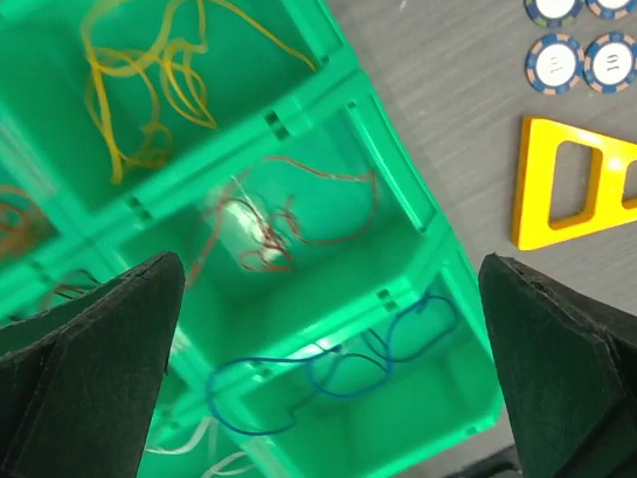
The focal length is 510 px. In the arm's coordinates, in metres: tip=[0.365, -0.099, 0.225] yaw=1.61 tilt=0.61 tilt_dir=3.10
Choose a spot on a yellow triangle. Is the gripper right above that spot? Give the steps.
Yellow triangle: pixel (608, 212)
Spot straight below the gripper: (326, 146)
Error right in the image: about 0.203 m
Error up in the image: about -0.049 m
Image right, in the arm's axes = (cos(yaw), sin(yaw)) = (cos(1.61), sin(1.61)) = (-0.039, 0.999)
Image up, in the arm's axes = (-sin(yaw), cos(yaw)) = (-0.999, -0.039)
Move = error right * image right + error up * image up = 0.203 * (-0.039, 0.999) + (-0.049) * (-0.999, -0.039) = (0.041, 0.205) m
New position = tip + move = (0.365, -0.099) + (0.041, 0.205) = (0.406, 0.106) m
Distance to move = sqrt(0.041^2 + 0.205^2) = 0.209 m
Lined up (within 0.02 m)? 0.209 >= 0.02, so no
